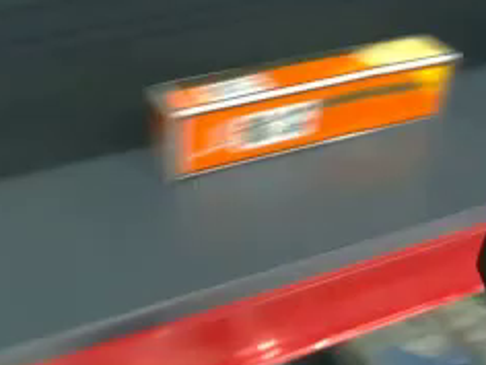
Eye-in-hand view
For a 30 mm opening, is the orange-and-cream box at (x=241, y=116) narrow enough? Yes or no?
no

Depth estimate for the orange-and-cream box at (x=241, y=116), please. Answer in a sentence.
From the lens, the orange-and-cream box at (x=241, y=116) is about 40.5 cm away.

